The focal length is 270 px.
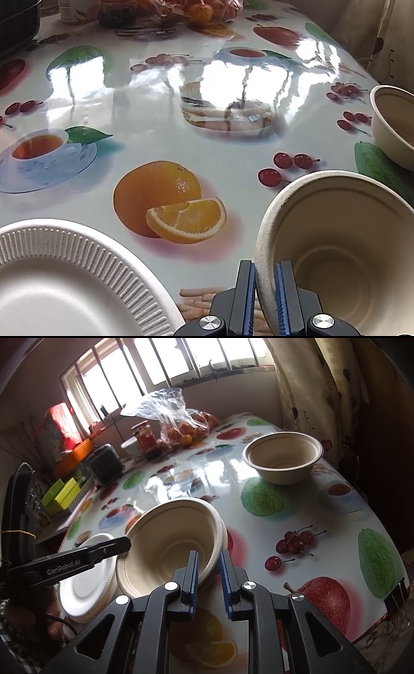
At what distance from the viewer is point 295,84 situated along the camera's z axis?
326mm

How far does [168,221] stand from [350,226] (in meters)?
0.124

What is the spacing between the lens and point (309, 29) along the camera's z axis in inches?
18.13

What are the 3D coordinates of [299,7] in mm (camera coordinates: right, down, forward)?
(228, -458, 634)

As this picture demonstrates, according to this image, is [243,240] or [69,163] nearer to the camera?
[243,240]

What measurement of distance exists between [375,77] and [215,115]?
0.458 meters

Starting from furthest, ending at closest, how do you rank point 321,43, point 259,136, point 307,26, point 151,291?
point 307,26 > point 321,43 > point 259,136 > point 151,291

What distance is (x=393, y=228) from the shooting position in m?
0.150

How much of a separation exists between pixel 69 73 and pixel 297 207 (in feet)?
0.943

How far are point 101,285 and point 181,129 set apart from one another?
147mm

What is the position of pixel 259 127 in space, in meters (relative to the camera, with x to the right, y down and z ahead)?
(0.049, -0.040, 0.258)

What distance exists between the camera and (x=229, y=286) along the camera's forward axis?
0.159m

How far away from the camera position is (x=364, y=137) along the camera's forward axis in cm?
28.0

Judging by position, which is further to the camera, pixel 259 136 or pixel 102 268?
pixel 259 136

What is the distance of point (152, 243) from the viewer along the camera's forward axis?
0.562 feet

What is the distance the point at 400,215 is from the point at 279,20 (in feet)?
1.531

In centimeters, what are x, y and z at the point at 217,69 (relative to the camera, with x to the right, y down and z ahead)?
(0.9, -11.9, 31.6)

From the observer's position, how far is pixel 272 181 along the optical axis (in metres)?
0.217

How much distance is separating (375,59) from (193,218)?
0.550 meters

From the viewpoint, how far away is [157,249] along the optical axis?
0.169 metres

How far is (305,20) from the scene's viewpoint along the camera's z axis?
1.610ft

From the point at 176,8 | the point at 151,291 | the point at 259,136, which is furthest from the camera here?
the point at 176,8

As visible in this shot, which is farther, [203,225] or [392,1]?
[392,1]
